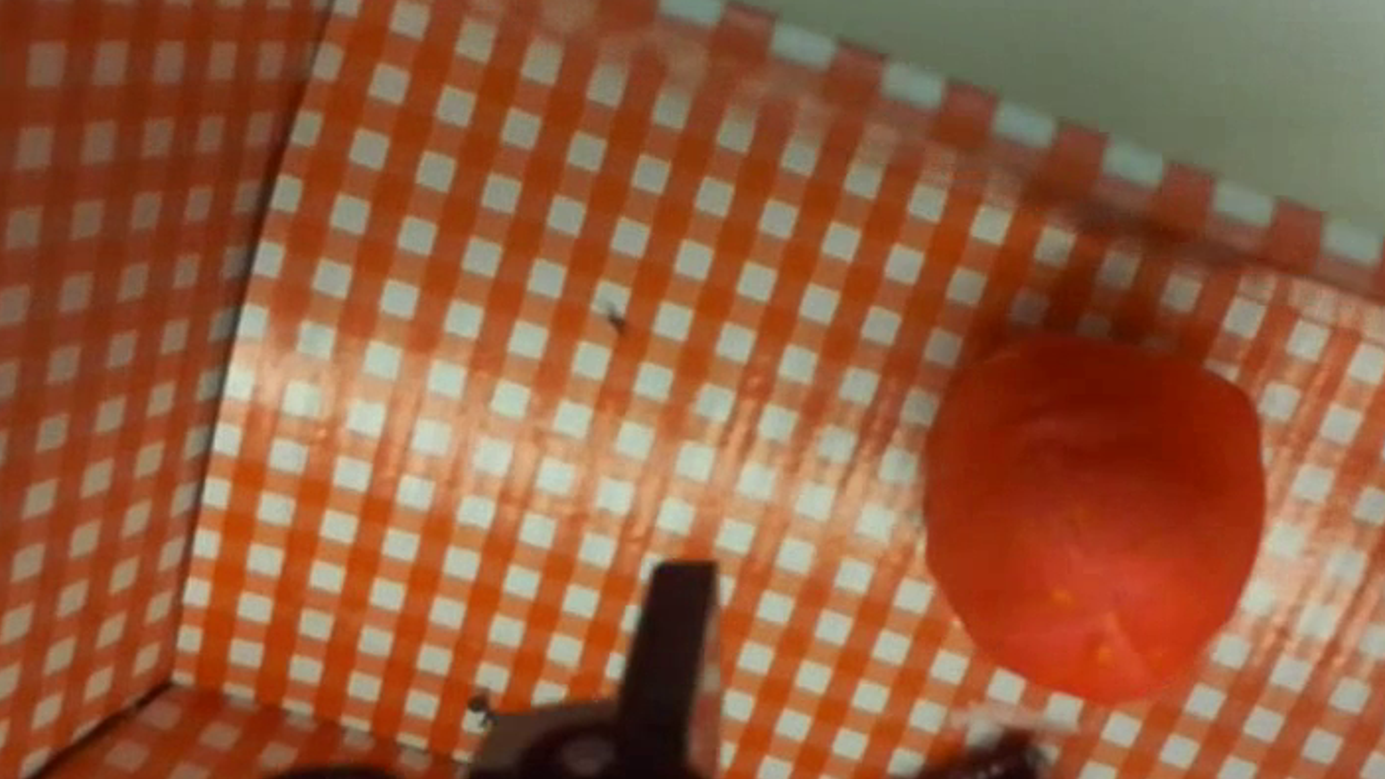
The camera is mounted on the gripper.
<question>Which half of the photo should I crop off to remove the orange fruit toy, left or right?</question>
<answer>right</answer>
<question>Turning the picture 90 degrees anticlockwise into portrait, which half would hold the orange fruit toy, the bottom or top?</question>
<answer>top</answer>
